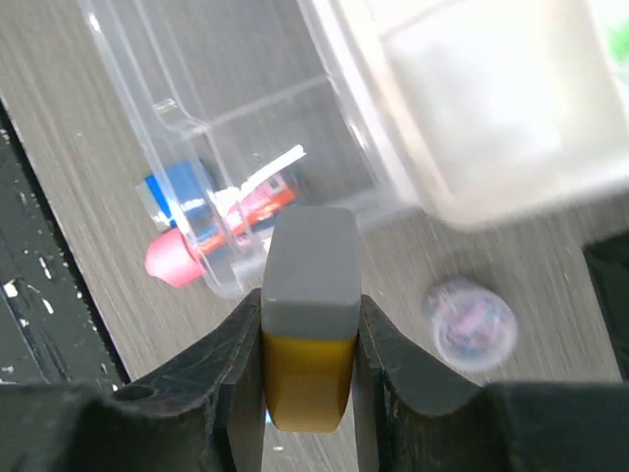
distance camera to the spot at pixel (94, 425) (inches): 1.5
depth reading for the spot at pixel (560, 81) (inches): 6.7
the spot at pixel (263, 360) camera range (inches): 4.7
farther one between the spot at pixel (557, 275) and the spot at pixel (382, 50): spot at pixel (557, 275)
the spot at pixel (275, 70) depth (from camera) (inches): 14.9
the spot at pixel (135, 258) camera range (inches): 15.9
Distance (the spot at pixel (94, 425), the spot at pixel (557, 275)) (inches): 16.3
